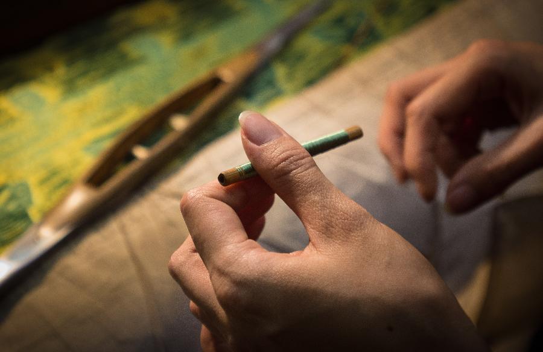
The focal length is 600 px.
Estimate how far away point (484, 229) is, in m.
0.295
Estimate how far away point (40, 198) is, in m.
0.304
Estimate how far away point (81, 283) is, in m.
0.263
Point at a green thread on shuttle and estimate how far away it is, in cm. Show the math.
Pixel: (307, 146)
Edges: (239, 173), (348, 134)
Apparent size = √((348 − 239)² + (173 − 134)²) = 116 px
Actual size ≈ 4.5 cm
Distance from the camera = focal length × actual size ÷ apparent size = 600 × 4.5 ÷ 116 = 23.3 cm
